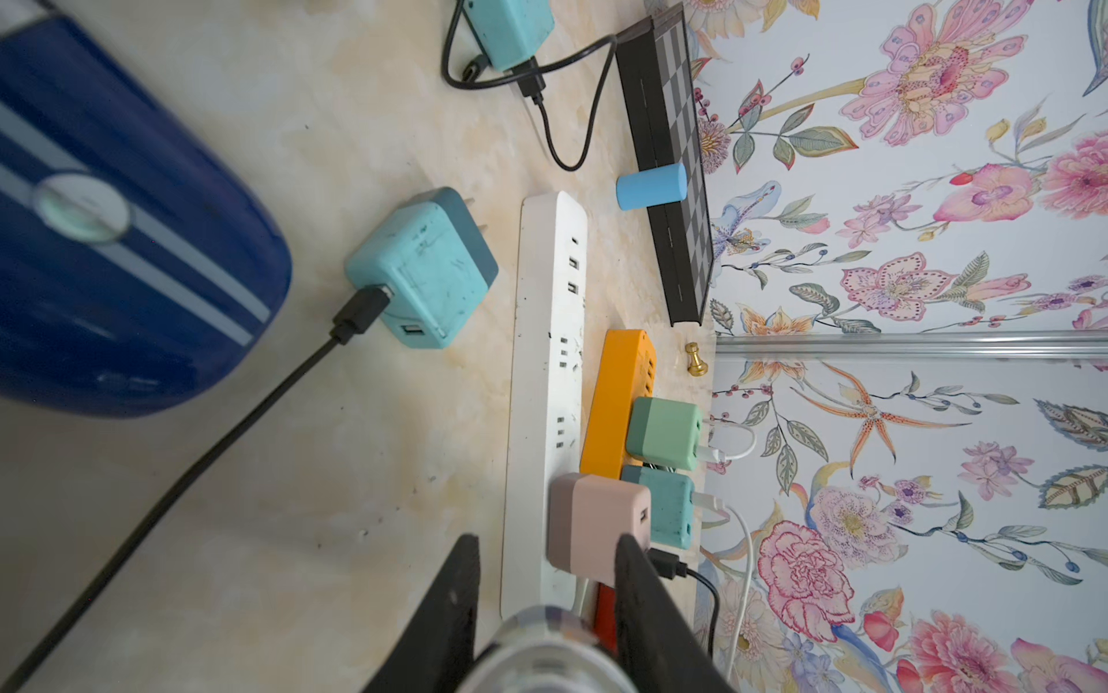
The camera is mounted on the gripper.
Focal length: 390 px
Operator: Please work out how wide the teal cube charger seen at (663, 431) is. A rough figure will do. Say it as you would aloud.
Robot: Five centimetres.
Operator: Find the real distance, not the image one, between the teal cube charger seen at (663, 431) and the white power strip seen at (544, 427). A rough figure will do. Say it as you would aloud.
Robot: Eleven centimetres.
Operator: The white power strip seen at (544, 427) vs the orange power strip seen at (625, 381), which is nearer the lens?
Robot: The white power strip.
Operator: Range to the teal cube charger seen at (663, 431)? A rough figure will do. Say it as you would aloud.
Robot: Twenty-seven centimetres.
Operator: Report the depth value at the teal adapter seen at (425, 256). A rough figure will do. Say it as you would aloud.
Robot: Thirteen centimetres.
